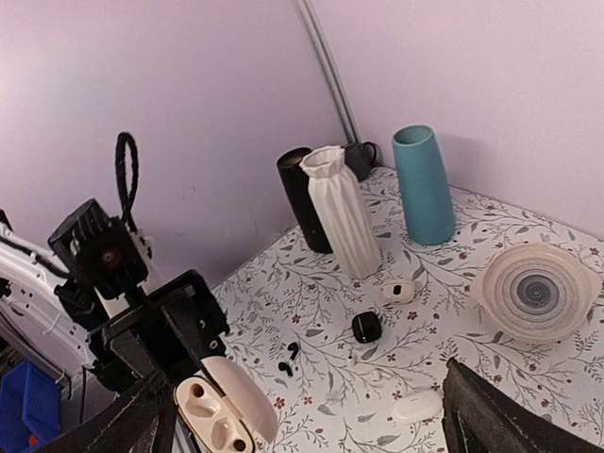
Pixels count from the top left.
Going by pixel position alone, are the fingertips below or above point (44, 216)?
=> The fingertips appear below point (44, 216) in the picture.
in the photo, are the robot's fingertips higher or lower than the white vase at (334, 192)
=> The robot's fingertips are lower in the photo.
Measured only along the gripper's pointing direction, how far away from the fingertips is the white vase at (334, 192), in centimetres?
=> Approx. 38.9 cm.
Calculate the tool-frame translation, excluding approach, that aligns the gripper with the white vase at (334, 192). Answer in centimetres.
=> It's 4.7 cm to the right and 7.3 cm down.
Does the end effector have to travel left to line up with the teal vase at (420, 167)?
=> no
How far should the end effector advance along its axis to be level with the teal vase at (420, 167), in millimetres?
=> About 408 mm.
